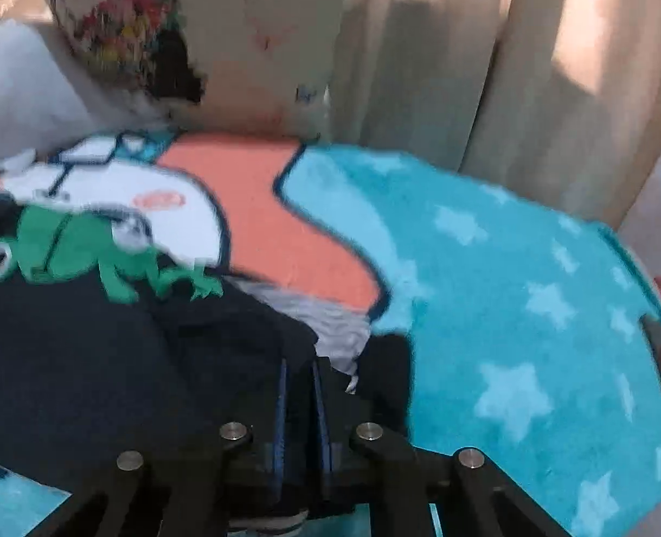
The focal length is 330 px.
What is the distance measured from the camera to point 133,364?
12.6 centimetres

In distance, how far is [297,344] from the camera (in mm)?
127

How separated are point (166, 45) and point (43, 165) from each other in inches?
7.50

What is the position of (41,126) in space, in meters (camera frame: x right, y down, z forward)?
(-0.306, -0.161, 0.233)

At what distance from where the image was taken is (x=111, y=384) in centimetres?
11.7

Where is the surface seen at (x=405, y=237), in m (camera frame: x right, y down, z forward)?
(0.059, -0.024, 0.255)

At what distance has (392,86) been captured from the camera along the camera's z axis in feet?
1.06

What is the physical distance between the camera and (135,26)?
7.79 inches

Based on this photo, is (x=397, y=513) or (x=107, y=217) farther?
(x=107, y=217)

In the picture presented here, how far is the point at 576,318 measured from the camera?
231 mm

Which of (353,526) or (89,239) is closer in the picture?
(353,526)

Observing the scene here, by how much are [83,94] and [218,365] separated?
33.8 centimetres

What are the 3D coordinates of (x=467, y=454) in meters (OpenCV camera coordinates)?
(0.035, 0.045, 0.068)

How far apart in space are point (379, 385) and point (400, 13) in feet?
1.14

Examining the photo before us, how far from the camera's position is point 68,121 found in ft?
0.82

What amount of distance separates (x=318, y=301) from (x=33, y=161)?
1.202 feet

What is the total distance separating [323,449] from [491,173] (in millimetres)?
427

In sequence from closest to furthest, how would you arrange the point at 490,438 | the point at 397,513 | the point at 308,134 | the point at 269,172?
the point at 397,513
the point at 490,438
the point at 269,172
the point at 308,134

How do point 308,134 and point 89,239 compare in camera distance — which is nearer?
point 89,239

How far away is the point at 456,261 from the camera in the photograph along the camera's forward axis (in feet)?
0.81

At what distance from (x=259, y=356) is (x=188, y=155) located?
233 millimetres

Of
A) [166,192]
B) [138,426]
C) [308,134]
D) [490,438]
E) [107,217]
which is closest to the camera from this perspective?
[138,426]

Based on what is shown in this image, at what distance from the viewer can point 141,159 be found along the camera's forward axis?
0.27 m
